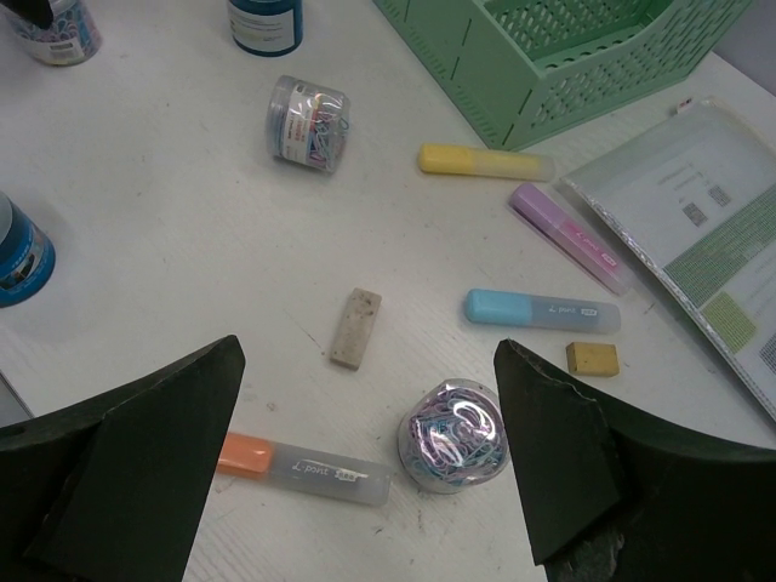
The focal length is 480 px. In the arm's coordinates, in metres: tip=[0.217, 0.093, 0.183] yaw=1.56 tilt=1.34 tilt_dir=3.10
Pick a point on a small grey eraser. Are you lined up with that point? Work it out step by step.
Small grey eraser: pixel (359, 315)
Going straight down, the gripper lands at: (339, 439)
Offset right in the picture ≈ 0.008 m
Offset up in the picture ≈ 0.081 m
Picture right, in the arm's axes = (cos(yaw), sin(yaw)) = (cos(1.56), sin(1.56)) = (0.011, 1.000)
Picture up, in the arm's axes = (-sin(yaw), cos(yaw)) = (-1.000, 0.011)
Move = offset right × picture right + offset up × picture up = 0.008 × (0.011, 1.000) + 0.081 × (-1.000, 0.011) = (-0.081, 0.009) m
Target = tip + move = (0.217, 0.093) + (-0.081, 0.009) = (0.136, 0.102) m
Length of the move = √((-0.081)² + 0.009²) = 0.081 m
Lined up (within 0.02 m)? 0.081 ≥ 0.02, so no
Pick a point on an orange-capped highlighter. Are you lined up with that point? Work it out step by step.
Orange-capped highlighter: pixel (286, 466)
Going straight down, the gripper lands at: (339, 439)
Offset right in the picture ≈ -0.031 m
Offset up in the picture ≈ -0.018 m
Picture right, in the arm's axes = (cos(yaw), sin(yaw)) = (cos(1.56), sin(1.56)) = (0.011, 1.000)
Picture up, in the arm's axes = (-sin(yaw), cos(yaw)) = (-1.000, 0.011)
Move = offset right × picture right + offset up × picture up = -0.031 × (0.011, 1.000) + (-0.018) × (-1.000, 0.011) = (0.018, -0.031) m
Target = tip + move = (0.217, 0.093) + (0.018, -0.031) = (0.235, 0.062) m
Length of the move = √(0.018² + (-0.031)²) = 0.036 m
Lined up (within 0.02 m)? 0.036 ≥ 0.02, so no
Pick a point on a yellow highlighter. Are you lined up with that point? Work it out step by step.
Yellow highlighter: pixel (438, 158)
Going straight down, the gripper lands at: (339, 439)
Offset right in the picture ≈ 0.066 m
Offset up in the picture ≈ 0.220 m
Picture right, in the arm's axes = (cos(yaw), sin(yaw)) = (cos(1.56), sin(1.56)) = (0.011, 1.000)
Picture up, in the arm's axes = (-sin(yaw), cos(yaw)) = (-1.000, 0.011)
Move = offset right × picture right + offset up × picture up = 0.066 × (0.011, 1.000) + 0.220 × (-1.000, 0.011) = (-0.219, 0.068) m
Target = tip + move = (0.217, 0.093) + (-0.219, 0.068) = (-0.002, 0.161) m
Length of the move = √((-0.219)² + 0.068²) = 0.229 m
Lined up (within 0.02 m)? 0.229 ≥ 0.02, so no
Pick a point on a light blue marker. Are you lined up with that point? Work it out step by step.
Light blue marker: pixel (497, 308)
Going straight down, the gripper lands at: (339, 439)
Offset right in the picture ≈ 0.105 m
Offset up in the picture ≈ 0.090 m
Picture right, in the arm's axes = (cos(yaw), sin(yaw)) = (cos(1.56), sin(1.56)) = (0.011, 1.000)
Picture up, in the arm's axes = (-sin(yaw), cos(yaw)) = (-1.000, 0.011)
Move = offset right × picture right + offset up × picture up = 0.105 × (0.011, 1.000) + 0.090 × (-1.000, 0.011) = (-0.089, 0.106) m
Target = tip + move = (0.217, 0.093) + (-0.089, 0.106) = (0.128, 0.199) m
Length of the move = √((-0.089)² + 0.106²) = 0.138 m
Lined up (within 0.02 m)? 0.138 ≥ 0.02, so no
